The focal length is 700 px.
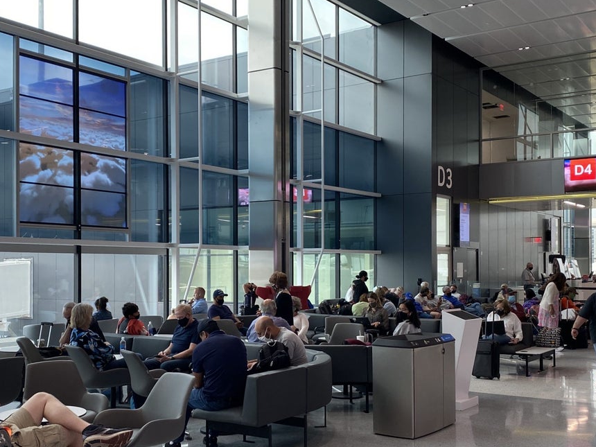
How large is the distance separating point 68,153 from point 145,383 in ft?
21.0

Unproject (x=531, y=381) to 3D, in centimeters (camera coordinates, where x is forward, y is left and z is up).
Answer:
(994, -329, -223)

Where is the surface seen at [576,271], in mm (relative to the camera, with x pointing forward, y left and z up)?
(24988, -9739, -1695)

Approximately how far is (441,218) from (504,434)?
13.9m

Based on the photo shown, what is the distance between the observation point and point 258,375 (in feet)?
18.2

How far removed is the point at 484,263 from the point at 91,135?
14.0m

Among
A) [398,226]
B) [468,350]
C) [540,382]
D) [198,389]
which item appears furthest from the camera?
[398,226]

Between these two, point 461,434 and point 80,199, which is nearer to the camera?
point 461,434

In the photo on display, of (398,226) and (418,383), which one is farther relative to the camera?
(398,226)

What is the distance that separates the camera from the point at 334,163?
18.8 m

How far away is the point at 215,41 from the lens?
14.8 m

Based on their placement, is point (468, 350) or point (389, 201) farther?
point (389, 201)

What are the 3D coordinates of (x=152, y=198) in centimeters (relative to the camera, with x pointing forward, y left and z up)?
(1310, 271, 46)

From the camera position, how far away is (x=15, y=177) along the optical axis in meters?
10.6

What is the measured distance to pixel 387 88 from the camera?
20.6 meters

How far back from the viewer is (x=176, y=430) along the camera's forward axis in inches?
188

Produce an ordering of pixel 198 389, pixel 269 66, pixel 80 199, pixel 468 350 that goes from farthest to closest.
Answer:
pixel 269 66 > pixel 80 199 > pixel 468 350 > pixel 198 389

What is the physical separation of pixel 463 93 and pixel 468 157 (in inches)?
74.9

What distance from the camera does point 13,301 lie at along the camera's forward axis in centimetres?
1066

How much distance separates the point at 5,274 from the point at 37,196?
1.33 meters

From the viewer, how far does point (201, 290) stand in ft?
36.9

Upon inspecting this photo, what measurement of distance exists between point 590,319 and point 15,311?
326 inches

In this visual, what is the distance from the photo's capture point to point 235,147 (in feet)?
49.8
